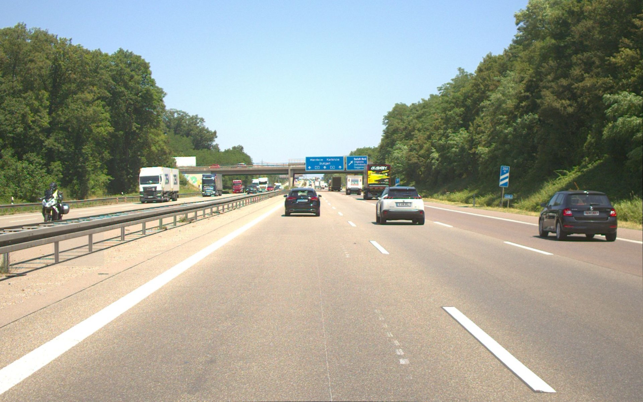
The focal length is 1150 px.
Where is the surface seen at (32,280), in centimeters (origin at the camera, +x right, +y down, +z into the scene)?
(-448, 130, 1792)

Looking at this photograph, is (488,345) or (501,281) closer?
(488,345)

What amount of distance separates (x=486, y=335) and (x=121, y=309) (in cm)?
464

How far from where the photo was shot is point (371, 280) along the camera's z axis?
18309mm

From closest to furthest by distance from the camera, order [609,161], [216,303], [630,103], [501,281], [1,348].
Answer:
[1,348] < [216,303] < [501,281] < [630,103] < [609,161]

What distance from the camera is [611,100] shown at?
6723 centimetres

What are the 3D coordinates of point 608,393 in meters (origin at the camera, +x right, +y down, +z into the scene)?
(2.16, 1.46, 8.58)

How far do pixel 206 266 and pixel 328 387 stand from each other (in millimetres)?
12853

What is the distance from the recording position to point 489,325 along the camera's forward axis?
12694 millimetres

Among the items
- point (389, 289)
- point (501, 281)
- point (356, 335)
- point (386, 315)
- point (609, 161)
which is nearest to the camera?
point (356, 335)

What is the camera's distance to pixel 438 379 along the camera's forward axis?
9.14m

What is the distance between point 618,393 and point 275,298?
24.3 feet

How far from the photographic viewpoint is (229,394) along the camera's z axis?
8448mm

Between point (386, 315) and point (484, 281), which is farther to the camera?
point (484, 281)

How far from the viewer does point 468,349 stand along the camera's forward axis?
10.8 m

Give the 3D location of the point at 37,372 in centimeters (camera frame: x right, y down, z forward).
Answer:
(-230, 142, 935)

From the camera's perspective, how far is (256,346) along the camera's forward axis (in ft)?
36.2

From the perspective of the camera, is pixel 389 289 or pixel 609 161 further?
pixel 609 161

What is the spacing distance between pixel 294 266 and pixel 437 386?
12763 mm

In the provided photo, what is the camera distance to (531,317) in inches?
535

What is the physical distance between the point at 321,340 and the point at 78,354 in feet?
8.04

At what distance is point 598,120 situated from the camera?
259ft

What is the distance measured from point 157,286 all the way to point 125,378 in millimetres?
7996
